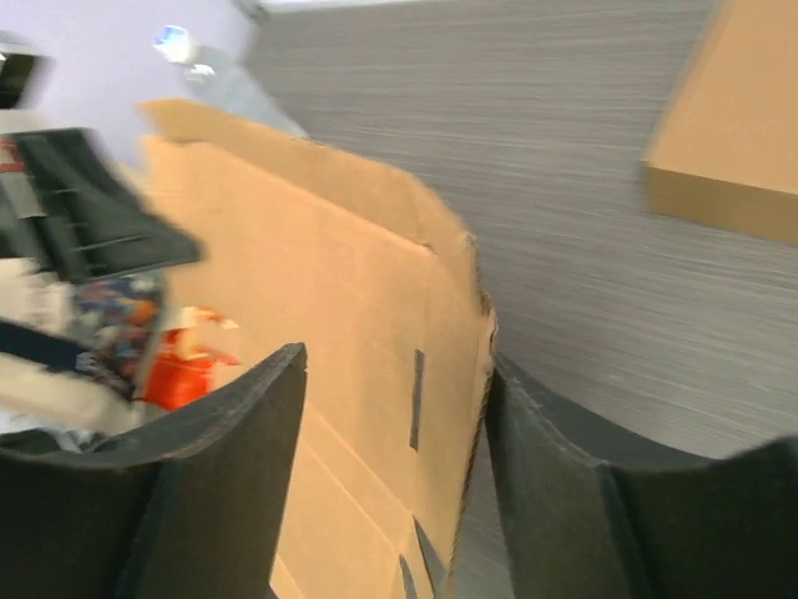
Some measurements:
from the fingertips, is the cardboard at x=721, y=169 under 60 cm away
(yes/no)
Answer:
Yes
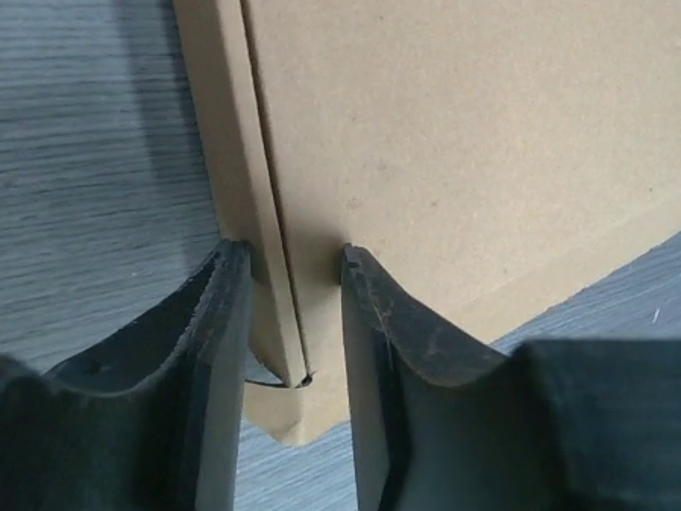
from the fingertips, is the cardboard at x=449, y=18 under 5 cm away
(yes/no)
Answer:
No
